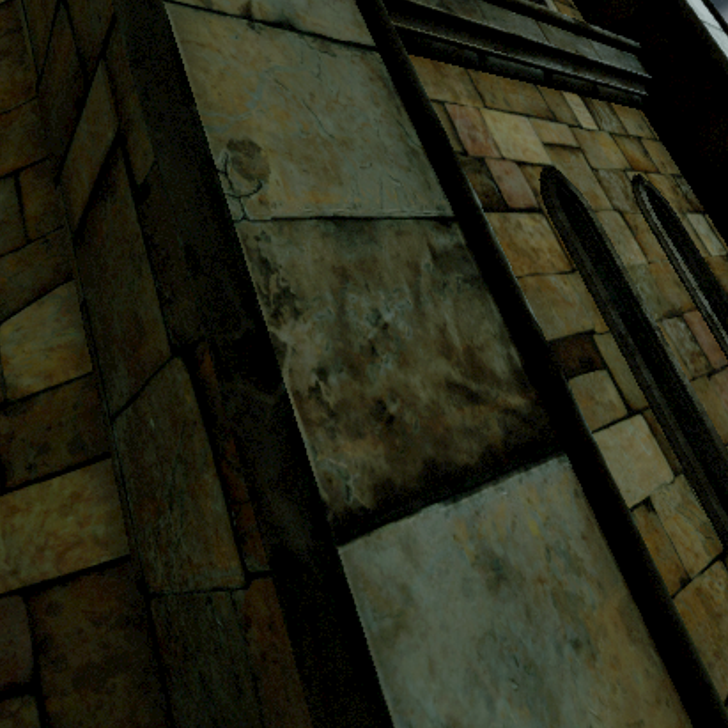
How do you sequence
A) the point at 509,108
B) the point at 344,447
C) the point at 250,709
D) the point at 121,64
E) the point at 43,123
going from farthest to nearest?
the point at 509,108, the point at 43,123, the point at 121,64, the point at 250,709, the point at 344,447

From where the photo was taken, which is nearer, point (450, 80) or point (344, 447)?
point (344, 447)

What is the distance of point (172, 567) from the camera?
1.30 metres

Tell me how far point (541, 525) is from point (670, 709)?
38 centimetres

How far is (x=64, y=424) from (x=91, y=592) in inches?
18.0

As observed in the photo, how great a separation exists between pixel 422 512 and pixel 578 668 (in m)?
0.38

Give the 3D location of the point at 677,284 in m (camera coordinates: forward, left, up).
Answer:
(3.37, -1.70, 0.47)

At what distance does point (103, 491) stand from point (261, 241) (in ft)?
3.18

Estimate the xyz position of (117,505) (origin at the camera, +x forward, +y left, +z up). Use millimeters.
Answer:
(1541, 680, -383)

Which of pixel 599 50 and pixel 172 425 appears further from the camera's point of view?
pixel 599 50

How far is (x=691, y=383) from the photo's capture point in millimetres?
2990

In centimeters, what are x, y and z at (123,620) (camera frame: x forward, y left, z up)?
(150, 63, -66)

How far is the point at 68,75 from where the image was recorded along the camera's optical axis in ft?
4.79

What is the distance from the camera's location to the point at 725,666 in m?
2.29

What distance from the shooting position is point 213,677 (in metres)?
1.20

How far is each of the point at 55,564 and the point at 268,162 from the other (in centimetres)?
124

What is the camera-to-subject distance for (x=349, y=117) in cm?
127

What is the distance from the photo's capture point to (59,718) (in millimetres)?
1485

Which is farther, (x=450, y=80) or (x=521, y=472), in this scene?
(x=450, y=80)

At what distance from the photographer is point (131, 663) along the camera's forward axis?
4.87 ft

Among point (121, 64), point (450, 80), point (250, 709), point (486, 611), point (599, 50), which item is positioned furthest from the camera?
point (599, 50)

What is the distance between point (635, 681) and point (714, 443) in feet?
6.50

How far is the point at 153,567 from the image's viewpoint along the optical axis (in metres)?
1.40
